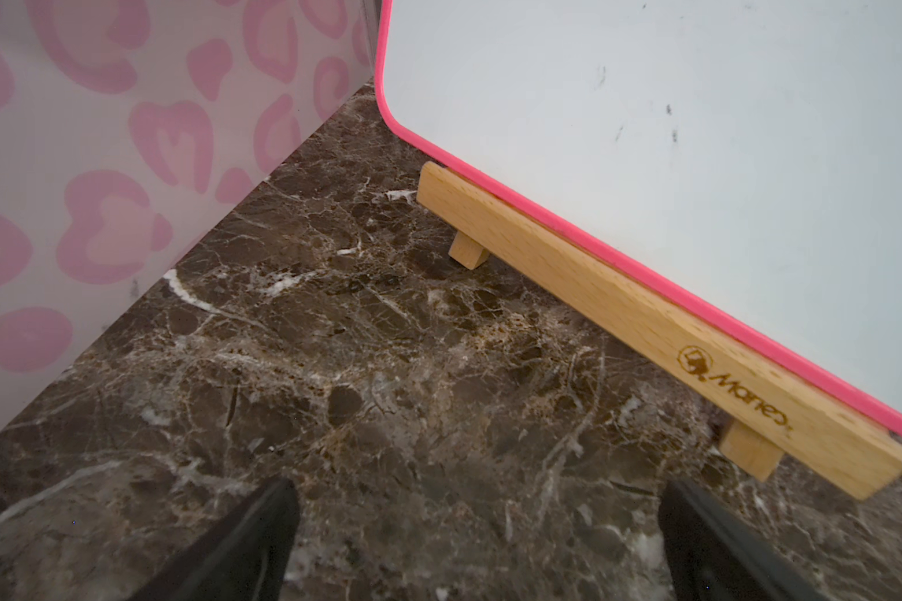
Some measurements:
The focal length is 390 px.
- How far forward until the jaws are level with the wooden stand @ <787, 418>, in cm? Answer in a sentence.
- The fingertips would draw even with the wooden stand @ <787, 418> after a forward move of 2.4 centimeters.
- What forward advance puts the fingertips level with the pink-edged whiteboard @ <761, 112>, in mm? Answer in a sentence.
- In the gripper's forward direction, the gap from the tips to the pink-edged whiteboard @ <761, 112> measures 50 millimeters.
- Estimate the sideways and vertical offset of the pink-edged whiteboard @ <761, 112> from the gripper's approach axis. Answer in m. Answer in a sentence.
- The in-plane displacement from the gripper axis to the pink-edged whiteboard @ <761, 112> amounts to 0.077 meters to the right and 0.078 meters up.
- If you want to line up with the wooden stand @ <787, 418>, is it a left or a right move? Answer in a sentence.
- The side of the gripper that the wooden stand @ <787, 418> is on is the right.
